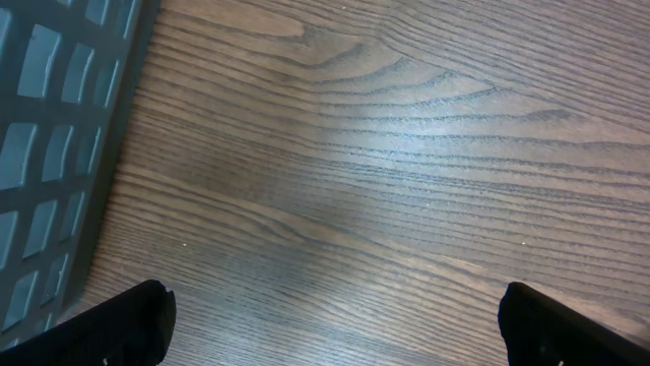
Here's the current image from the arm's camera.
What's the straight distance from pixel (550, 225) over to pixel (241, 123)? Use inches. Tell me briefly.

Around 8.9 inches, point to point.

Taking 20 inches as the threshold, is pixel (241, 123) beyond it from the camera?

no

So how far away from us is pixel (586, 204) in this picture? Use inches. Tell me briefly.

About 9.0 inches from the camera.

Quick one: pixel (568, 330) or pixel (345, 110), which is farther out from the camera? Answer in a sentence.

I think pixel (345, 110).

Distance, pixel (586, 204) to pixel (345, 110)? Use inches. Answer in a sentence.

That's roughly 7.1 inches.

